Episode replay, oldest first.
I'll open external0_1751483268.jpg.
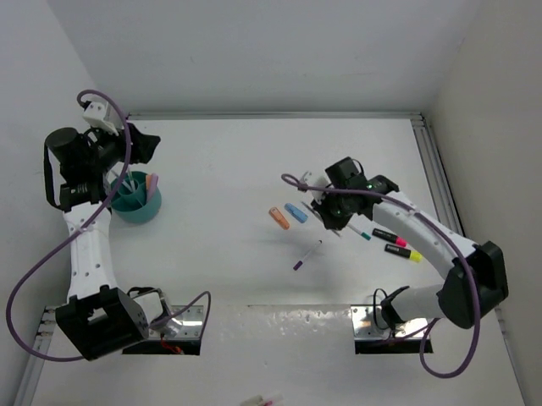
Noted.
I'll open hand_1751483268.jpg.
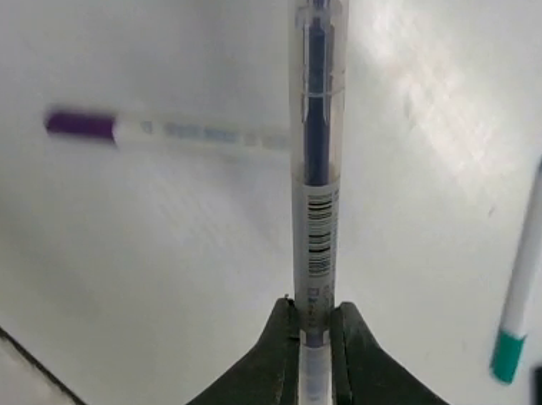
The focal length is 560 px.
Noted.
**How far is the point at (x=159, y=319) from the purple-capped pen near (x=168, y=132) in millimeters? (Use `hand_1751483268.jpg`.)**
That's roughly 98 millimetres.

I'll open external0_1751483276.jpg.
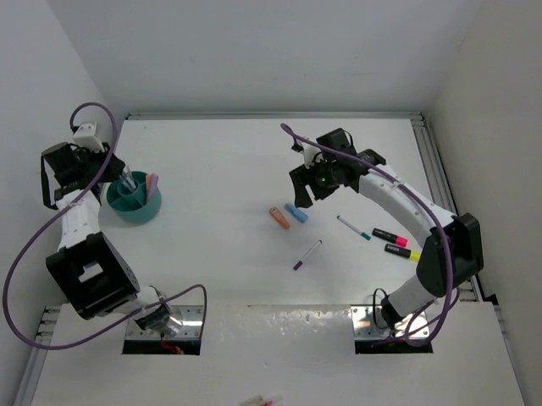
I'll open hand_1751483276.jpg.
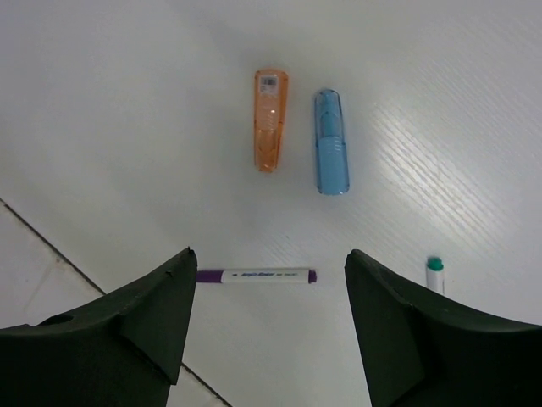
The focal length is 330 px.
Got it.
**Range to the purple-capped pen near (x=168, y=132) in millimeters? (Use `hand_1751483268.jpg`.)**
That's 256 millimetres.

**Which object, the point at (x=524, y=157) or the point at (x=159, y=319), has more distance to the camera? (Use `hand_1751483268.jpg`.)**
The point at (x=159, y=319), I'd say.

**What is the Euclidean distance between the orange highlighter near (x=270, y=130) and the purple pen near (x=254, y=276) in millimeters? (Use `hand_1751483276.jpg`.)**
Roughly 139 millimetres in a straight line.

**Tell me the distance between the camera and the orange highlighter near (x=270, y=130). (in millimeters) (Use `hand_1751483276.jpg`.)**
Maybe 279 millimetres.

